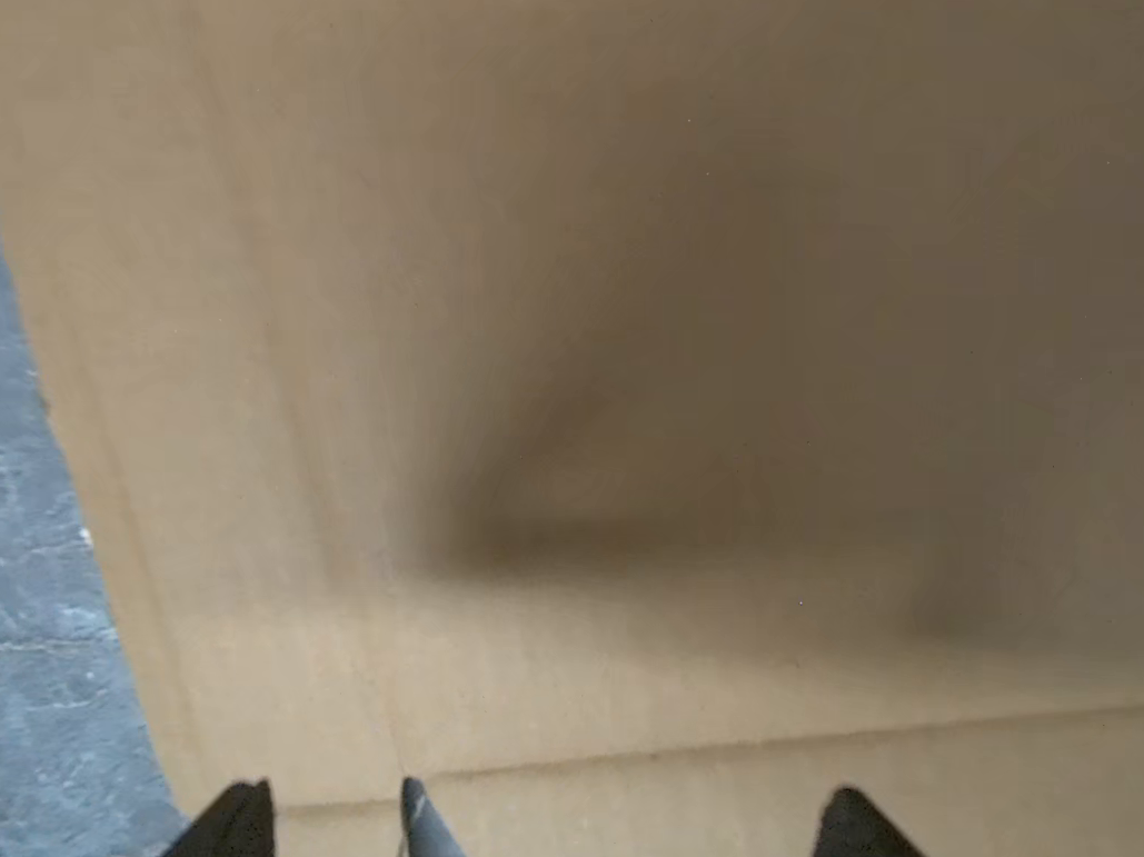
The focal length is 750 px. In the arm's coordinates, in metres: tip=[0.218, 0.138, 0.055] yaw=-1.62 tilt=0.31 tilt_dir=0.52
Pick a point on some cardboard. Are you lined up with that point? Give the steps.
Cardboard: pixel (832, 246)
Where the gripper would land: (573, 652)
Gap right in the image ≈ 0.039 m
Gap up in the image ≈ 0.067 m
Image right, in the arm's axes = (cos(yaw), sin(yaw)) = (cos(-1.62), sin(-1.62)) = (-0.049, -0.999)
Image up, in the arm's axes = (-sin(yaw), cos(yaw)) = (0.999, -0.049)
Move = gap right × image right + gap up × image up = 0.039 × (-0.049, -0.999) + 0.067 × (0.999, -0.049) = (0.065, -0.042) m
Target = tip + move = (0.218, 0.138) + (0.065, -0.042) = (0.283, 0.096) m
Distance to move = √(0.065² + (-0.042)²) = 0.077 m
Lined up (within 0.02 m)? 0.077 ≥ 0.02, so no
